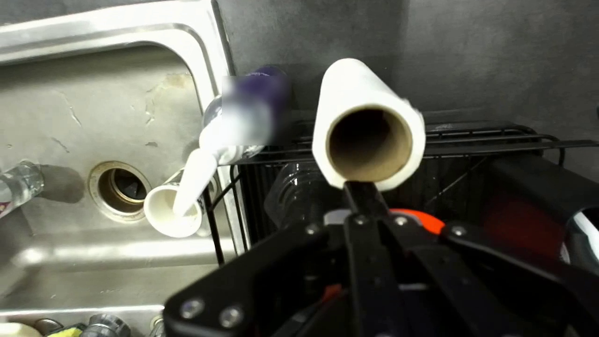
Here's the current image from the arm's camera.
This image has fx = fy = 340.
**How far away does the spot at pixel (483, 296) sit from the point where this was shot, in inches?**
3.2 in

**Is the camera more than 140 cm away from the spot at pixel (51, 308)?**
no

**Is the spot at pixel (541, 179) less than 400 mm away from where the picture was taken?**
yes

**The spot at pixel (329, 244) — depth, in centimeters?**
12.0 cm

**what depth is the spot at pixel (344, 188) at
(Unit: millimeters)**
161 mm

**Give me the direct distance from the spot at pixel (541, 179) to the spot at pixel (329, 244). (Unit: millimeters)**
215 mm

